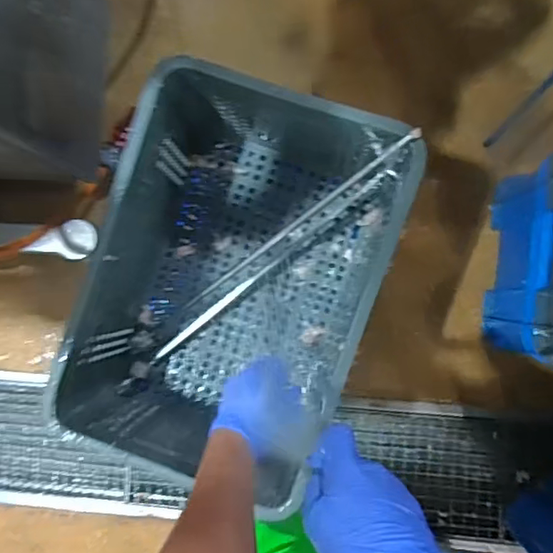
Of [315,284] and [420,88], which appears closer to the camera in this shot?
[315,284]

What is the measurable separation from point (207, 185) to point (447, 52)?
21.67 inches

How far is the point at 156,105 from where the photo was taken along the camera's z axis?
66.5 cm

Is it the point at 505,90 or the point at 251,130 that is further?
the point at 505,90

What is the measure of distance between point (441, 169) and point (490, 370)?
1.283ft

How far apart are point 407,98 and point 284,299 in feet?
1.621

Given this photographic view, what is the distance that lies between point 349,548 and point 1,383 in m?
0.994

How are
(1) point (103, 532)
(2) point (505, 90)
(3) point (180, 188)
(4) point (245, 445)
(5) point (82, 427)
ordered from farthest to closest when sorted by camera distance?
(1) point (103, 532) → (2) point (505, 90) → (3) point (180, 188) → (5) point (82, 427) → (4) point (245, 445)

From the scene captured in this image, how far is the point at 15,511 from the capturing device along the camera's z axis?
43.81 inches

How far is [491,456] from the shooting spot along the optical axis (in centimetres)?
105.4

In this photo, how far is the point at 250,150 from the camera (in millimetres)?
872

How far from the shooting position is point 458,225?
1.085 metres

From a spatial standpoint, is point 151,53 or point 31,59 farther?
point 151,53

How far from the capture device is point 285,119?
2.727 feet

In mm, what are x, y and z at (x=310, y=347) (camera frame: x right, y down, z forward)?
(51, 113, 857)

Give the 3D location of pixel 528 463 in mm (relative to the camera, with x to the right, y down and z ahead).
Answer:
(465, 350, 1034)

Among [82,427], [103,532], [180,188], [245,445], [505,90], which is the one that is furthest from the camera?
[103,532]

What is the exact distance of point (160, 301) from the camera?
88.2 centimetres

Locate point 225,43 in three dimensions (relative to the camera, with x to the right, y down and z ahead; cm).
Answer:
(-10.5, -45.5, 109.2)

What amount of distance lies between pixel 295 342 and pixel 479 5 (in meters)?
0.723

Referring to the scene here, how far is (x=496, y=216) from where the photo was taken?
1.049m

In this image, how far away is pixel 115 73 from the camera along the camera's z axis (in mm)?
1104

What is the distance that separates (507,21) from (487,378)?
662 millimetres
